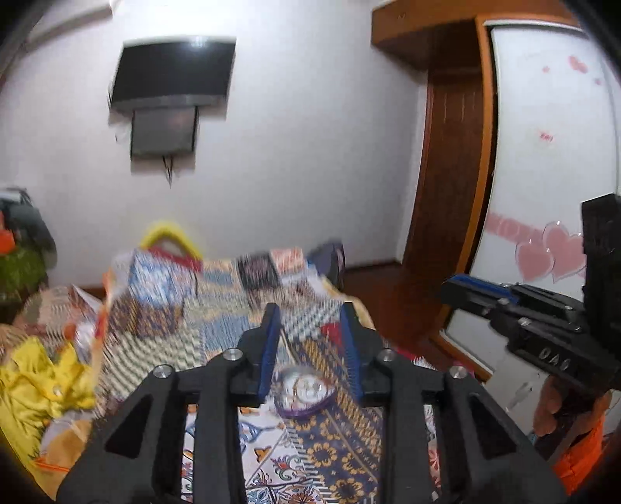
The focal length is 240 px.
> I need to know if the patterned bedspread at [333, 449] is closer than 10cm to the camera. Return a boolean.
false
> So how far is the wooden wardrobe at [458, 163] from the yellow-handled bag at [167, 240] (cm)? Roughly is fine.
226cm
> The yellow-handled bag at [167, 240] is how far from the camera (cm)? Roughly is fine.
130cm
> What's the range from the camera to the spot at pixel [310, 246] (cm)? Roughly is fine.
187cm
> The spot at pixel [325, 401] from the patterned bedspread at [333, 449], distance (cm)? Roughly is fine.
8cm
> Which one's nearer, the wooden wardrobe at [458, 163] or the spot at pixel [124, 259]?
the spot at pixel [124, 259]
